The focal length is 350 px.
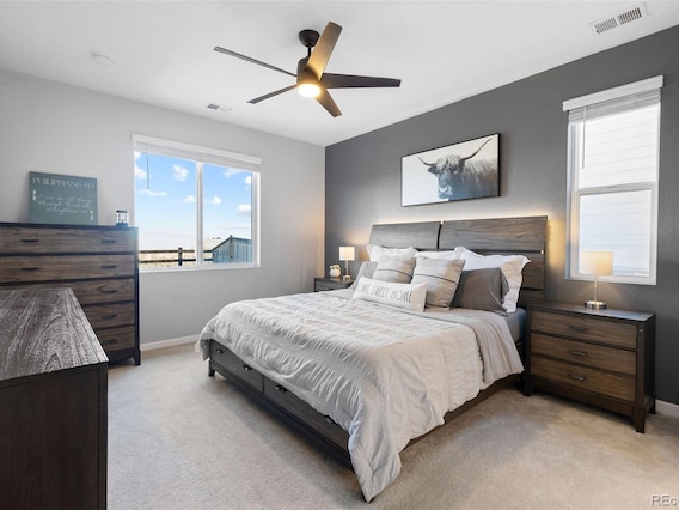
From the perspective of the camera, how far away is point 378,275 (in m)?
3.49

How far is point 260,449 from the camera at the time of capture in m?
2.13

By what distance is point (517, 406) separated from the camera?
2651mm

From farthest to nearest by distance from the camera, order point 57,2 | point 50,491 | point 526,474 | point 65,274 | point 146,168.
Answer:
point 146,168 > point 65,274 > point 57,2 > point 526,474 > point 50,491

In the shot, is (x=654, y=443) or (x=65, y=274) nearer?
(x=654, y=443)

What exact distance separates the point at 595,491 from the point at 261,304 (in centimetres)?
247

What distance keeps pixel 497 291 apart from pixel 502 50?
78.2 inches

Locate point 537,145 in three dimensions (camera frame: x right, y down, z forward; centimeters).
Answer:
(184, -101, 320)

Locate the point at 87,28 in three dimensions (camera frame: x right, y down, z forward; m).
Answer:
(-1.85, -1.67, 2.61)

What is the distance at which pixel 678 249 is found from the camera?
2467mm

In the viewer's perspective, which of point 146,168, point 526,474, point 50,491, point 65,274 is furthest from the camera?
point 146,168

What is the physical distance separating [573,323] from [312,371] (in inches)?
78.4

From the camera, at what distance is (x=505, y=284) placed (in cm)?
295

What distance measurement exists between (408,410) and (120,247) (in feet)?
10.3

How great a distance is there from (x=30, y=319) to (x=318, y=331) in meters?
1.42

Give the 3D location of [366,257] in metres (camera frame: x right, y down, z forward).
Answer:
(0.39, 0.04, 5.01)

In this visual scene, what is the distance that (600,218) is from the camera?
289cm

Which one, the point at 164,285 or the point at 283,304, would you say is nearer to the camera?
the point at 283,304

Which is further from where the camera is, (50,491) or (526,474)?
(526,474)

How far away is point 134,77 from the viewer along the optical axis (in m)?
3.35

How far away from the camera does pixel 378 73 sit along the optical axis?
3.24 meters

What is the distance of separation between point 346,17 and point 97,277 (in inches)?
123

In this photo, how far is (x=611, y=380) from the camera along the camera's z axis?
94.4 inches
